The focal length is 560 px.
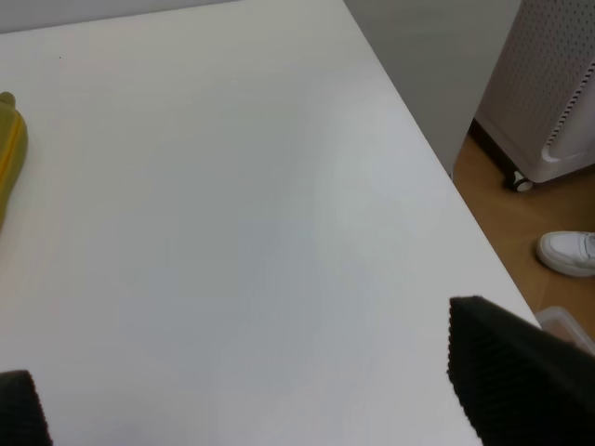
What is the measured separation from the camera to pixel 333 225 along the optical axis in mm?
398

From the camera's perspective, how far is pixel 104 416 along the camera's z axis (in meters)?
0.31

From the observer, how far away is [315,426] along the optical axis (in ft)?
1.02

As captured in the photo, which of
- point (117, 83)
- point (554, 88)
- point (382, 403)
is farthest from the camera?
point (554, 88)

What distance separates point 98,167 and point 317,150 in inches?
6.75

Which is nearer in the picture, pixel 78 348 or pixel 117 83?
pixel 78 348

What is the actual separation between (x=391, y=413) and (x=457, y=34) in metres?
0.59

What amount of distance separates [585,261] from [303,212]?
1049mm

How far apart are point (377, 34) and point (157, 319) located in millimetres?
501

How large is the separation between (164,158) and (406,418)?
265mm

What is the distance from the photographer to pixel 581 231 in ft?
4.52

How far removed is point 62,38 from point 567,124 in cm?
103.7

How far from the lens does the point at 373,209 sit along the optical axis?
0.41 meters

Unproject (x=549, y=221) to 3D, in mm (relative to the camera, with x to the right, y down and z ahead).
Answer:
(633, -12, 1403)

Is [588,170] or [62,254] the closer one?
[62,254]

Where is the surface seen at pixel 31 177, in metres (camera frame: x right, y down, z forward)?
(-0.201, -0.037, 0.430)

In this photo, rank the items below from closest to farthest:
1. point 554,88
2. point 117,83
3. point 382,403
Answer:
1. point 382,403
2. point 117,83
3. point 554,88

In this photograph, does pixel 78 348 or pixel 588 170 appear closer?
pixel 78 348

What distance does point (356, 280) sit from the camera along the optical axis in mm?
369

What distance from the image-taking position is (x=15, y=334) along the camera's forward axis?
348mm

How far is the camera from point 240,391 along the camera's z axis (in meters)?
0.32

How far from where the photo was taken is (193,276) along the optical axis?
372 mm

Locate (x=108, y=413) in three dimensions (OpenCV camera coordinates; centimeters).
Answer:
(-10.4, 10.5, 31.5)
